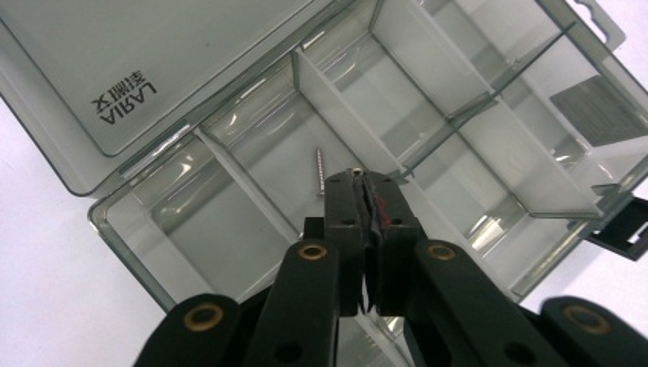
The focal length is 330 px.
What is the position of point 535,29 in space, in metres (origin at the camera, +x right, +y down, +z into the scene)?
(0.115, -0.084, 0.179)

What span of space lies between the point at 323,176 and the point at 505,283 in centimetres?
10.7

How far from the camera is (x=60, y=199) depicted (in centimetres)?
15.5

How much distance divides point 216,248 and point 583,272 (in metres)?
0.187

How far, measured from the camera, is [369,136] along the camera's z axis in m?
0.128

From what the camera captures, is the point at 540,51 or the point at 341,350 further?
the point at 341,350

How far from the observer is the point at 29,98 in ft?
0.504

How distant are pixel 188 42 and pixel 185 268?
11.1 centimetres

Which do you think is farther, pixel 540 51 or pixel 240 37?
pixel 240 37

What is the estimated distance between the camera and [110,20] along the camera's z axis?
0.162 meters

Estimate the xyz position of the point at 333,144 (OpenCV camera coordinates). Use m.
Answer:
(0.005, -0.020, 0.165)

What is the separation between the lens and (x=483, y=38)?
17.6 centimetres

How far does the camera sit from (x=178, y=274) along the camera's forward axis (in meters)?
0.156

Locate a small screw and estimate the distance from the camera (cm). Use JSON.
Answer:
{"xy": [320, 168], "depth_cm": 16.2}

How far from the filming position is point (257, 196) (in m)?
0.161

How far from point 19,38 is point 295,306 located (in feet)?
0.646

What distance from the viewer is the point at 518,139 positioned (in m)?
0.136
